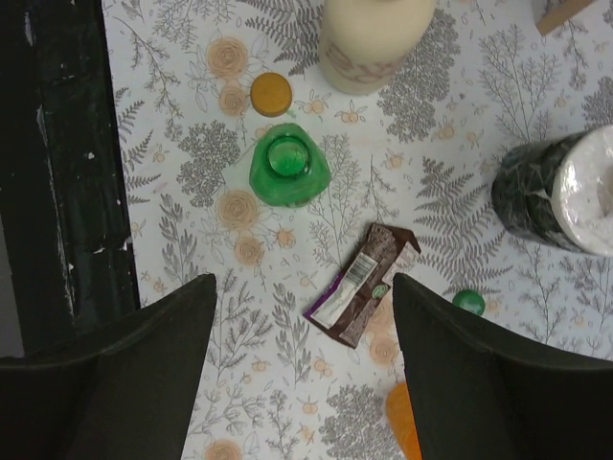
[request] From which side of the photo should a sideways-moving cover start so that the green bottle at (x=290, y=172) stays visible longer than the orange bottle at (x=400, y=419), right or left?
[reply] right
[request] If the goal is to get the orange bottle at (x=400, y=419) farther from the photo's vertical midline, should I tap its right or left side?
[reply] left
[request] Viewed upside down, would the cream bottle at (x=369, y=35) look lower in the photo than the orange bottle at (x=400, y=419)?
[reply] yes
